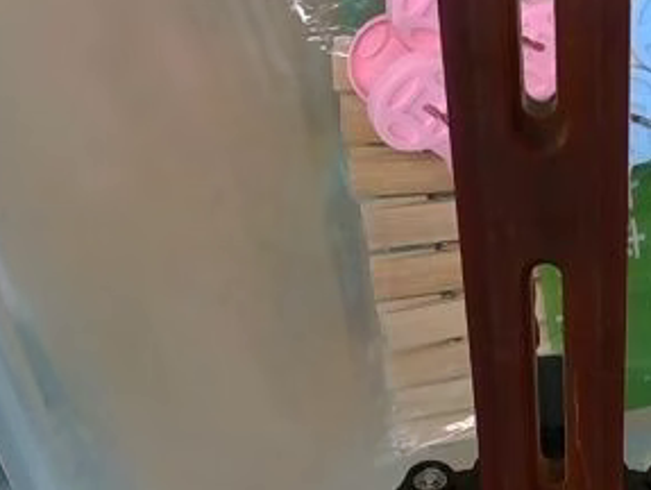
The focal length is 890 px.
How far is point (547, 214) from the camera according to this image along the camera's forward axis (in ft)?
0.339

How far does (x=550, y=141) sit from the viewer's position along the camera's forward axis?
101 millimetres

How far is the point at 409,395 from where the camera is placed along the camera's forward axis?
265 millimetres

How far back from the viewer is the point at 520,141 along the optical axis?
10.1cm

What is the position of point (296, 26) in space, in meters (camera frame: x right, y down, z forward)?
(-0.007, -0.059, 0.247)

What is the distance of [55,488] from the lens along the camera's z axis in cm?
17.0

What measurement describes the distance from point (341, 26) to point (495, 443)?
0.137 meters

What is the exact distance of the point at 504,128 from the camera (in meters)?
0.100

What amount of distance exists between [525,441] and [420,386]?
14.4 centimetres

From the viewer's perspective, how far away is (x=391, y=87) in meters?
0.210

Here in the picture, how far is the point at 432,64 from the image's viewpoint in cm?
20.3

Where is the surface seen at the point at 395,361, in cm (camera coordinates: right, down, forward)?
(2.1, 3.4, 25.8)

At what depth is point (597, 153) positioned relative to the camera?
0.325 feet

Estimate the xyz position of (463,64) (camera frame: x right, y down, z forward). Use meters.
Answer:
(0.015, -0.020, 0.098)
